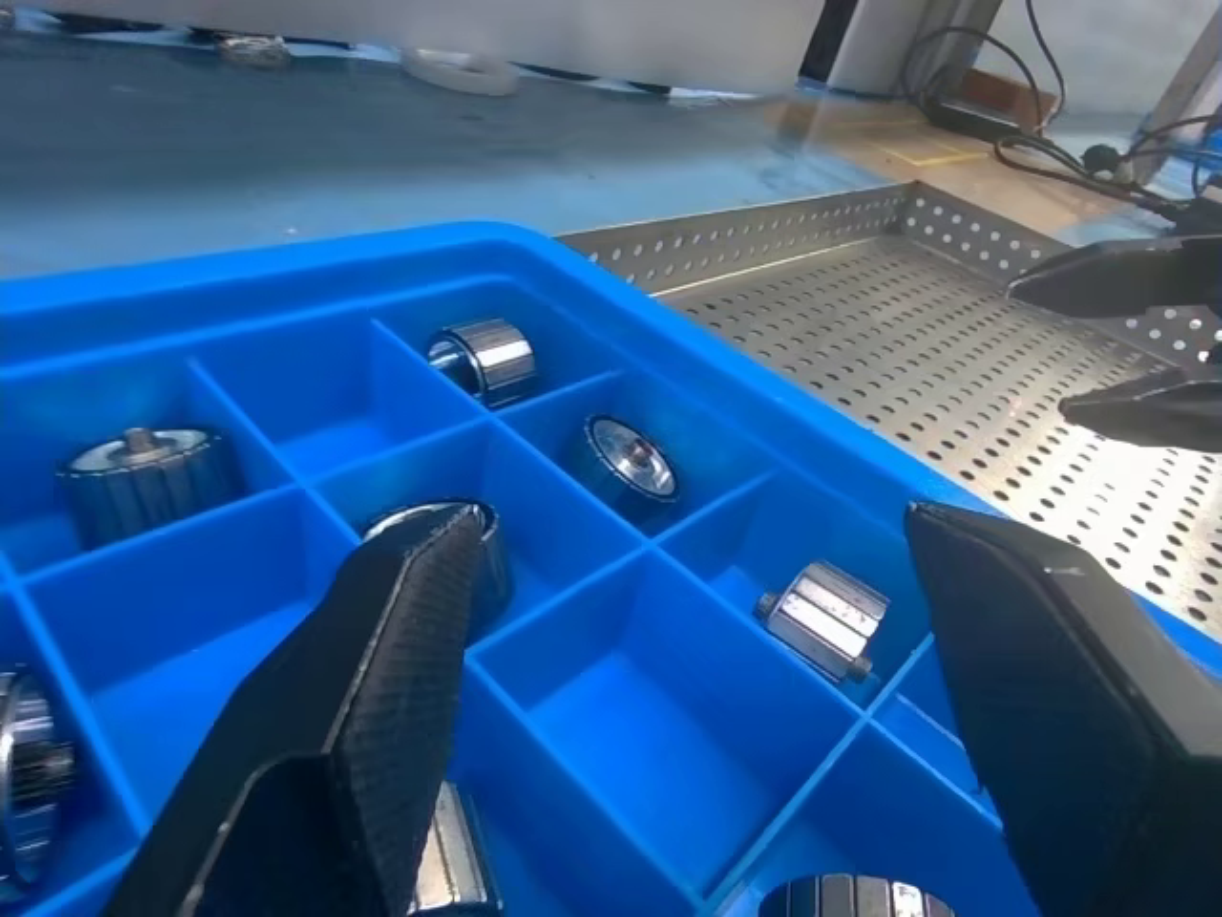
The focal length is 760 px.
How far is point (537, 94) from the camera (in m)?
0.608
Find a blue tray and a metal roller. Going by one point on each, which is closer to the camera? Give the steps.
Blue tray: pixel (655, 763), depth ≈ 16.5 cm
Metal roller: pixel (485, 358), depth ≈ 22.4 cm
Compare the depths: 16.5 < 22.4
Answer: blue tray
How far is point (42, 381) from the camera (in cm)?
15.8
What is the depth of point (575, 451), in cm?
20.7
